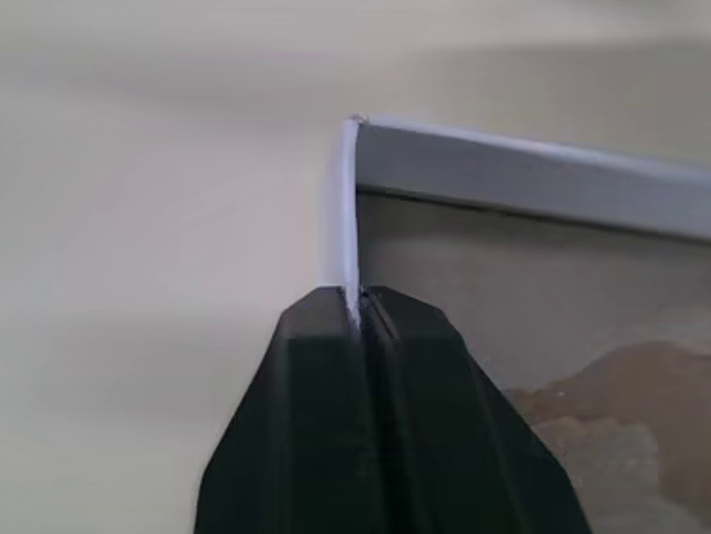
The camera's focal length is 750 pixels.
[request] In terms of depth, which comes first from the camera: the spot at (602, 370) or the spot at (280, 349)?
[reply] the spot at (280, 349)
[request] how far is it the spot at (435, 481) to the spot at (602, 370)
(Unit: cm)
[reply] around 6.2 centimeters
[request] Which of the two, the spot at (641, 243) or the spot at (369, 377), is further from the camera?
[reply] the spot at (641, 243)
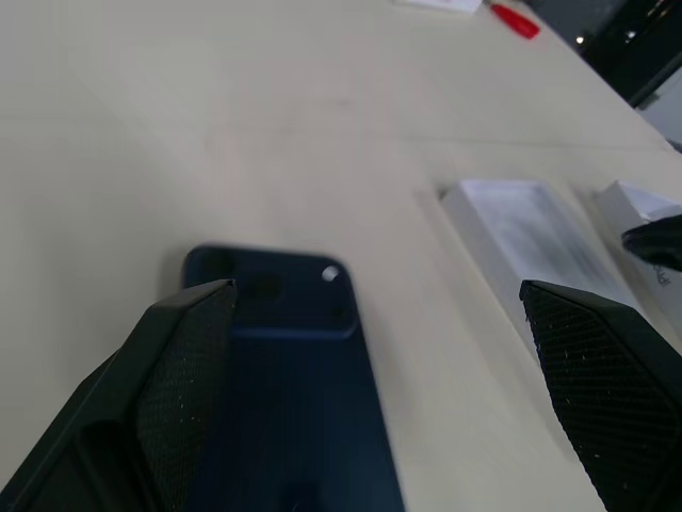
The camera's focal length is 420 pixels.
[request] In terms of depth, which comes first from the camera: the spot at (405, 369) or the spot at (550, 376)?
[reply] the spot at (550, 376)
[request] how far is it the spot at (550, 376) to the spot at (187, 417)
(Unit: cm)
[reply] around 7.3 centimeters
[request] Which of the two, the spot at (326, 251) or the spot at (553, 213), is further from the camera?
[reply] the spot at (553, 213)
